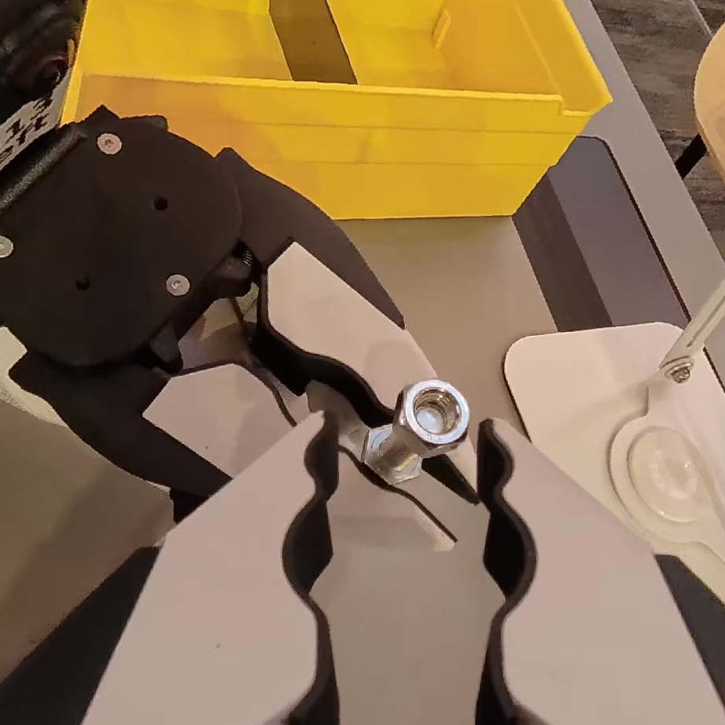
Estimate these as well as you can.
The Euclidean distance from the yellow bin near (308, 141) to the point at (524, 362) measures 17.8 cm.
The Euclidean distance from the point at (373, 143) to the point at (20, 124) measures 24.4 cm.
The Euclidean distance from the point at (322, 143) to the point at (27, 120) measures 22.7 cm.
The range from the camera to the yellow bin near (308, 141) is 36.5 cm.
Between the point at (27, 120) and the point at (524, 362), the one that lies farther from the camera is the point at (524, 362).
